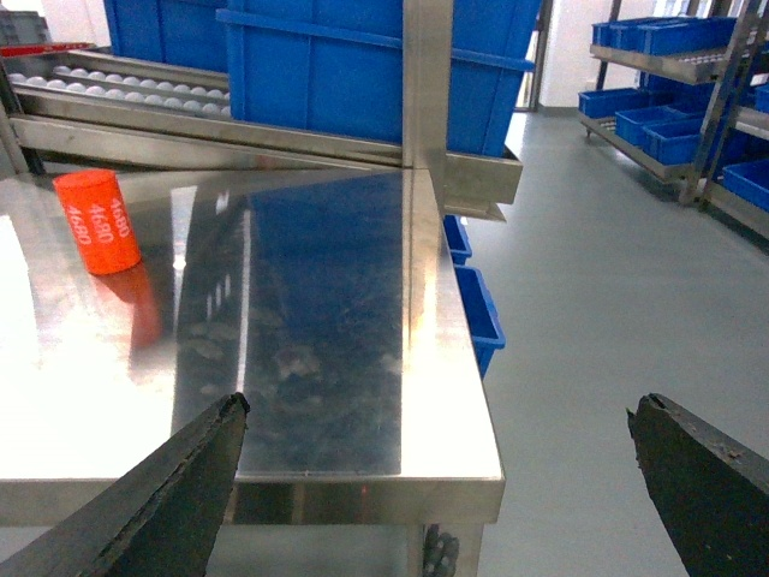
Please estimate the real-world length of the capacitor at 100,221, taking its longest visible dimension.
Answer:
About 9.1 cm
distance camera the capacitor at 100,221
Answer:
About 40.9 cm
